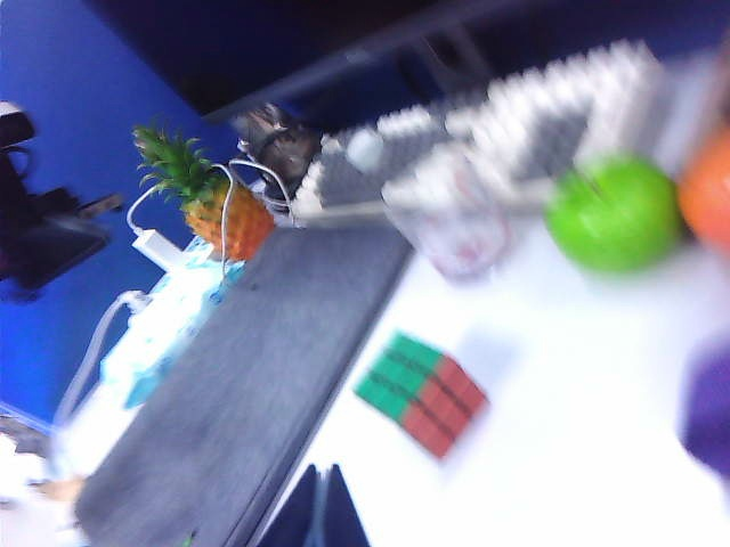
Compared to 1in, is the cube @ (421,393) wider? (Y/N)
Y
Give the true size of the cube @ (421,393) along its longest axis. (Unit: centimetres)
approximately 7.6cm
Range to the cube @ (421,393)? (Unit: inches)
approximately 12.8in
